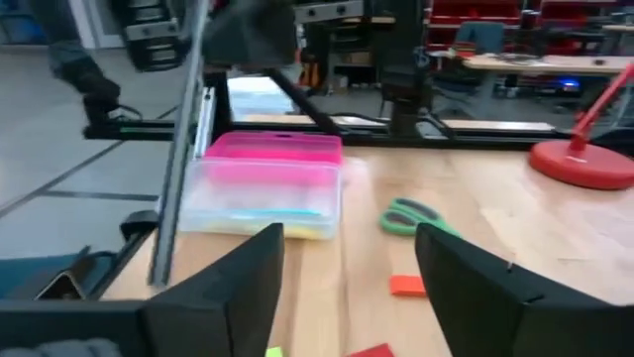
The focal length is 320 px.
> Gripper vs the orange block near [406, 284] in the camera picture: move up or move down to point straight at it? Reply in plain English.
Go down.
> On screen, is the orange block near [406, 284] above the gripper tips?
No.
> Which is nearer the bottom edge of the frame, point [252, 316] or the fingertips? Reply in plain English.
Point [252, 316] is closer to the bottom edge than the fingertips.
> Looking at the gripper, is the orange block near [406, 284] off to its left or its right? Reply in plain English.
Looks like right.
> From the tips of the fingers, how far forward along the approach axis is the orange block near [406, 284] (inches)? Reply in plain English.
Approx. 6.2 inches.
